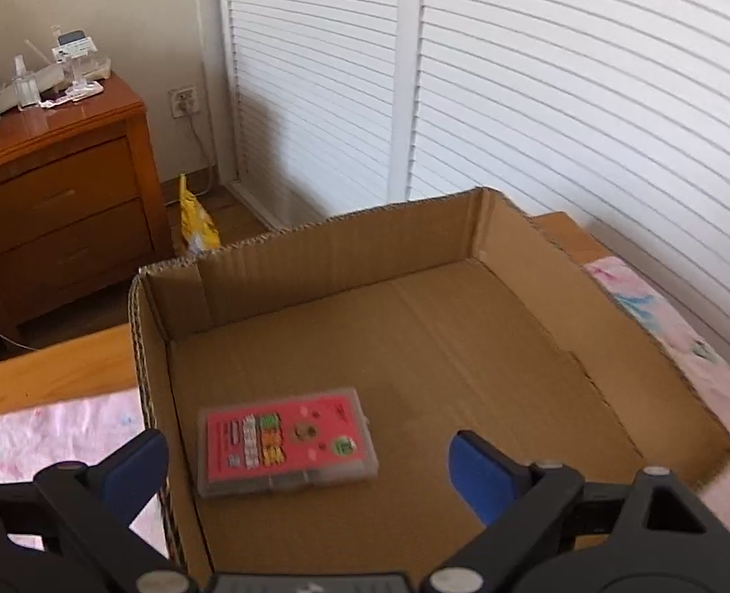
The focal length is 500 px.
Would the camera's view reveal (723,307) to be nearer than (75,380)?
No

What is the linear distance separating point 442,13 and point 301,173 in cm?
64.2

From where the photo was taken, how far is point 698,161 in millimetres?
397

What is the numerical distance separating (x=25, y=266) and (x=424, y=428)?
0.961 meters

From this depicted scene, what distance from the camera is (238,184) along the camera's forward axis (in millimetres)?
1497

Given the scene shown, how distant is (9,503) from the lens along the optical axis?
0.069 m

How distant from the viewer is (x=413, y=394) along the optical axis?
284 millimetres

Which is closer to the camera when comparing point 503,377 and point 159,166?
point 503,377

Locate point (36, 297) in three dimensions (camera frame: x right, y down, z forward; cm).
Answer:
(-71.7, -0.6, 92.6)

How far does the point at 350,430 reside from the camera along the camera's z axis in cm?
24.7

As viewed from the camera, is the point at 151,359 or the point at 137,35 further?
the point at 137,35

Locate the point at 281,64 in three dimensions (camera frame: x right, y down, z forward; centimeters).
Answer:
(-17.9, -53.1, 104.0)

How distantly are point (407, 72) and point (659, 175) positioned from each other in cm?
39.9

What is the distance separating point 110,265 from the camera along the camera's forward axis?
1013mm

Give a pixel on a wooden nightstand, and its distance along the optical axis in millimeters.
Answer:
(61, 198), 843 millimeters

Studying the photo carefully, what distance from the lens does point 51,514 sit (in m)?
0.071

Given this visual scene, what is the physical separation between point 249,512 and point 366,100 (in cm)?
76.4

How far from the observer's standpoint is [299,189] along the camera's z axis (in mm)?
1210

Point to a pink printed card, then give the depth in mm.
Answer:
(287,450), 236 mm
